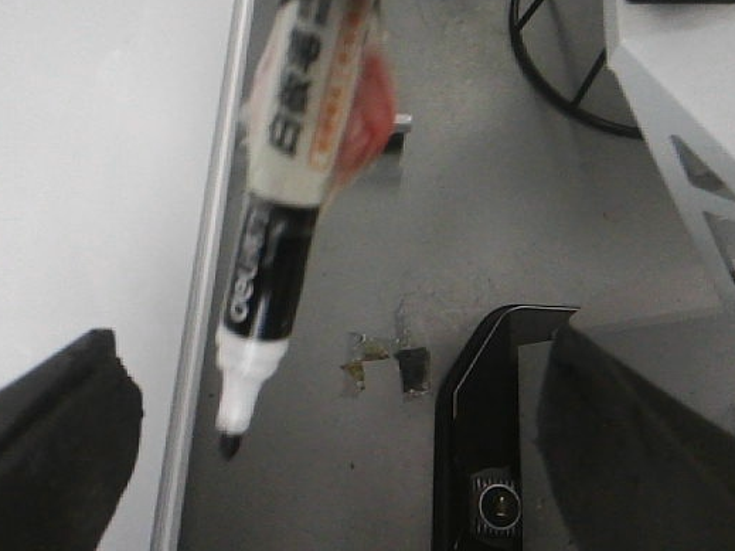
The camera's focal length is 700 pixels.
Quick one: the spot at (524, 68) nearer the lens than the spot at (99, 435)? (Y/N)
Answer: N.
How do the spot at (606, 448) and the spot at (153, 191) compare, which is closer to the camera?
Answer: spot at (606, 448)
If you measured straight from the spot at (524, 68) to the spot at (570, 34) with a ruler, what would you get? I need it in m. Number only.
Answer: 0.102
The spot at (438, 223) is how far from the camera? I need it in m. Number only.
Answer: 1.042
The spot at (99, 435) from the spot at (438, 223), distance? I need it in m. Number only.
Answer: 0.959
